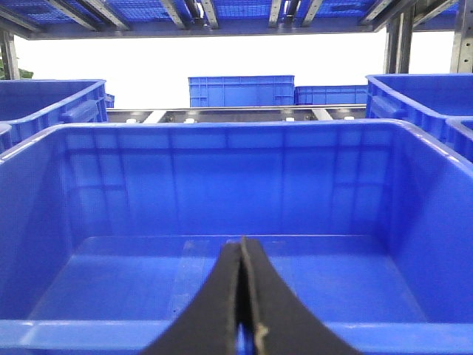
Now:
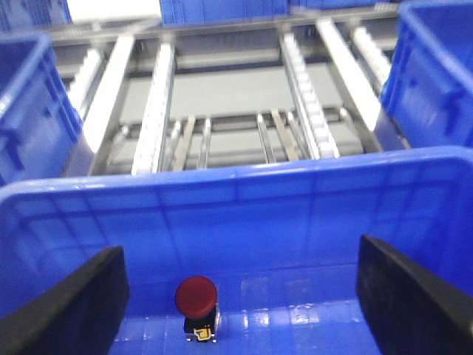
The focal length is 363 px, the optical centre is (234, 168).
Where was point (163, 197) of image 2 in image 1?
[173, 139]
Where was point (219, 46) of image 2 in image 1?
[233, 123]
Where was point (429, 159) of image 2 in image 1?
[368, 123]
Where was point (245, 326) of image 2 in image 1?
hidden
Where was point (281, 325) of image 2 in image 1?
hidden
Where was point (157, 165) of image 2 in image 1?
hidden
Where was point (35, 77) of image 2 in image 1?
[89, 96]
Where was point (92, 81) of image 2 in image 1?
hidden
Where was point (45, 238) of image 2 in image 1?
[79, 173]
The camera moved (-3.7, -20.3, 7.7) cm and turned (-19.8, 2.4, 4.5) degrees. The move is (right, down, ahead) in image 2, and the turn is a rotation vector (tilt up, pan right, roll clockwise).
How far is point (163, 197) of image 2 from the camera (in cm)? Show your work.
Match in image 1: (173, 139)
Lens distortion: small
Without the rotation = (173, 139) rotated by (19.8, -2.4, -4.5) degrees = (143, 9)
Shift in y = 9 - 197 = -188 px
Pixels from centre = 9 - 168 = -159 px
Depth = (focal length · move down - pixels from centre · move ahead) / shift = (363 · (-20.3) - (-159) · 7.7) / (-188) = (-7368.9 - (-1224.3)) / (-188) = -6144.6 / (-188) = 32.7 cm
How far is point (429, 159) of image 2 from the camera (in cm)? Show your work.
Match in image 1: (368, 123)
Lens distortion: small
Without the rotation = (368, 123) rotated by (19.8, -2.4, -4.5) degrees = (356, -25)
Shift in y = -25 - 159 = -184 px
Pixels from centre = -25 - 168 = -193 px
Depth = (focal length · move down - pixels from centre · move ahead) / shift = (363 · (-20.3) - (-193) · 7.7) / (-184) = (-7368.9 - (-1486.1)) / (-184) = -5882.8 / (-184) = 32.0 cm
